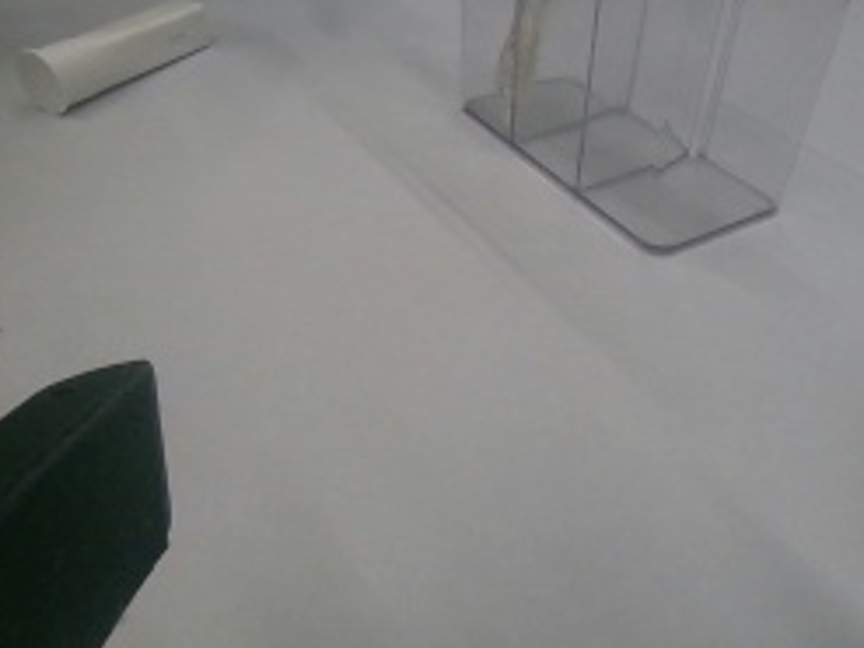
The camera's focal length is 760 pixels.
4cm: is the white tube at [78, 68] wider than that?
no

